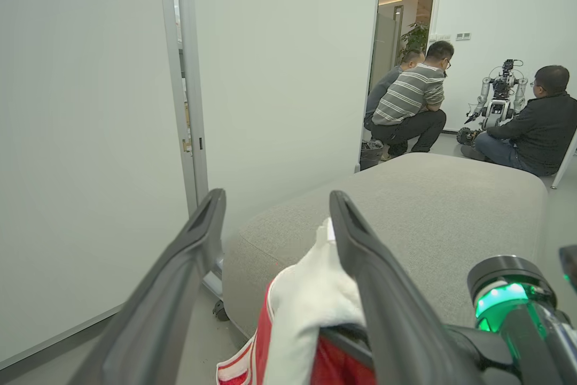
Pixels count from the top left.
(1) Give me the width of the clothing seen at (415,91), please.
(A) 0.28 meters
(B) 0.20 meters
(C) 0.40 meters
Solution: (A)
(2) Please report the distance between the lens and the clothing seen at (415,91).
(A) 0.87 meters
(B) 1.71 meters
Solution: (B)
